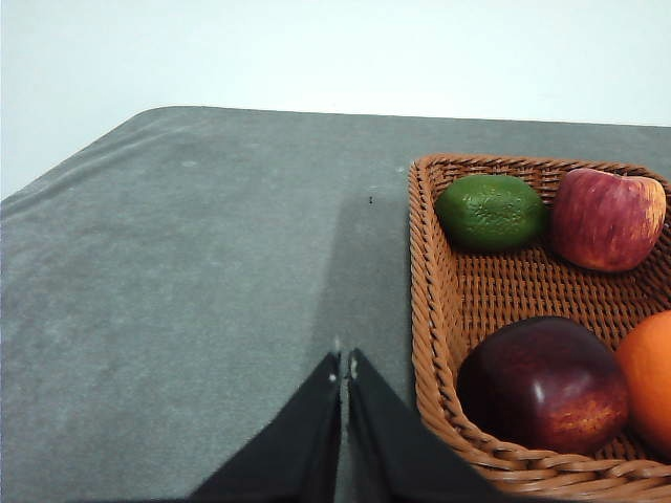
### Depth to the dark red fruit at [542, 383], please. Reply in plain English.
The dark red fruit at [542, 383] is at a depth of 19.1 centimeters.

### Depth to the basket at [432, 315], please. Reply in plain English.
The basket at [432, 315] is at a depth of 22.5 centimeters.

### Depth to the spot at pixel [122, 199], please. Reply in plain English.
The spot at pixel [122, 199] is at a depth of 46.8 centimeters.

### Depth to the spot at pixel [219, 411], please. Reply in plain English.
The spot at pixel [219, 411] is at a depth of 25.6 centimeters.

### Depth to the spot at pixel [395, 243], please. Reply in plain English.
The spot at pixel [395, 243] is at a depth of 40.4 centimeters.

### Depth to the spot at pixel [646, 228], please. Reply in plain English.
The spot at pixel [646, 228] is at a depth of 31.3 centimeters.

